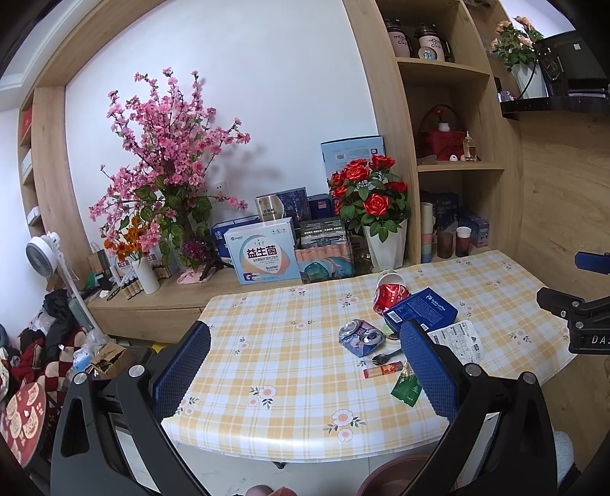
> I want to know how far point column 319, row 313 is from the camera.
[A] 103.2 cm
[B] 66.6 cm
[B]
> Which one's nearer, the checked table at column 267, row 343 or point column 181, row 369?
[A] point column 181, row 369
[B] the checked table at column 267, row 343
[A]
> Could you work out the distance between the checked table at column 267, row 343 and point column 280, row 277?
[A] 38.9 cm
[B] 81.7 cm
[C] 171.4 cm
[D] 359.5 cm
[A]
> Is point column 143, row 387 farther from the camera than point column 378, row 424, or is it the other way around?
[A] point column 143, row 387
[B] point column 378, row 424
[B]
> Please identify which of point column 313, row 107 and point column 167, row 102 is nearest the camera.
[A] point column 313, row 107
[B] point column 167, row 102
[B]
